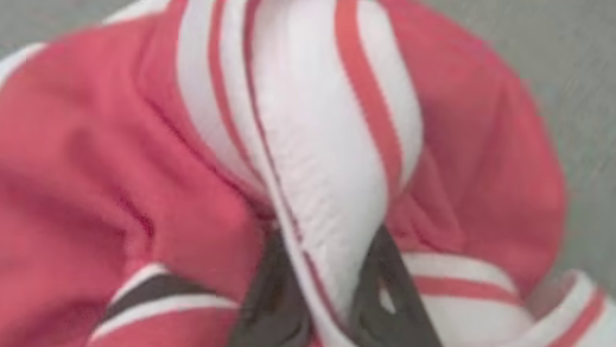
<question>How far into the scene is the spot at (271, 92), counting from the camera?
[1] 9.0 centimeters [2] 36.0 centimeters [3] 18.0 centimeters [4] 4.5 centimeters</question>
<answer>[1] 9.0 centimeters</answer>
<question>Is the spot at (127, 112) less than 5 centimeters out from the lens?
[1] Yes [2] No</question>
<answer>[2] No</answer>
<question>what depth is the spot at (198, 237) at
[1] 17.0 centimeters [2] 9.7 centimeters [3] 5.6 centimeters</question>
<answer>[2] 9.7 centimeters</answer>
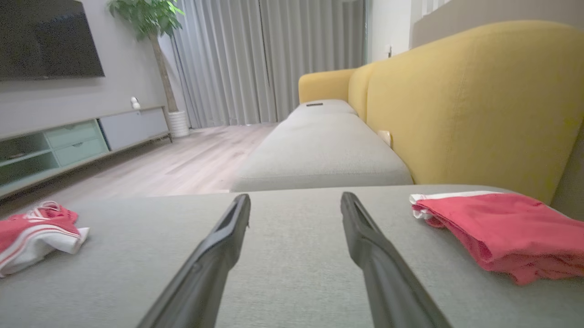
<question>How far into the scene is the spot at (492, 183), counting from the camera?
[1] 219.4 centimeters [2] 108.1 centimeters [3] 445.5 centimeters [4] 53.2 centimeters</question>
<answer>[4] 53.2 centimeters</answer>
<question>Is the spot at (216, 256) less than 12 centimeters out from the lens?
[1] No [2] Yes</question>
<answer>[2] Yes</answer>
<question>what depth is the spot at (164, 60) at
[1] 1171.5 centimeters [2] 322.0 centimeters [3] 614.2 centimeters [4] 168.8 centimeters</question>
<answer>[2] 322.0 centimeters</answer>
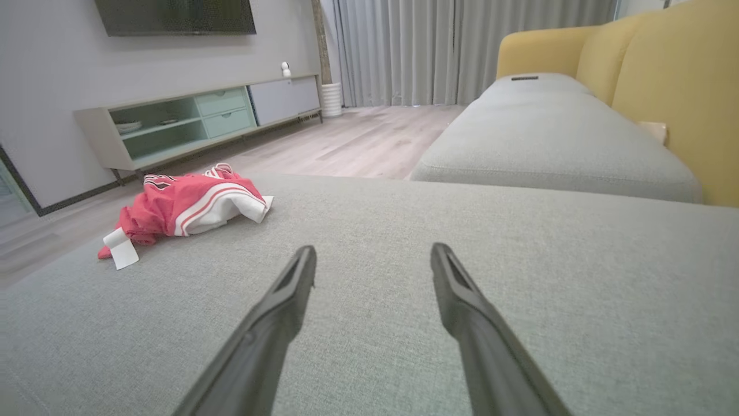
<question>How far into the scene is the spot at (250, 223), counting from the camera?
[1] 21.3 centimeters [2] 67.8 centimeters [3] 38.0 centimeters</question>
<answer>[3] 38.0 centimeters</answer>
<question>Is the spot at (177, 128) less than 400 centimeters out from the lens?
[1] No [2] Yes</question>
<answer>[2] Yes</answer>
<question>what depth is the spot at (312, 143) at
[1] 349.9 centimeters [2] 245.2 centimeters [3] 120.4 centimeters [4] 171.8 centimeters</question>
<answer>[2] 245.2 centimeters</answer>
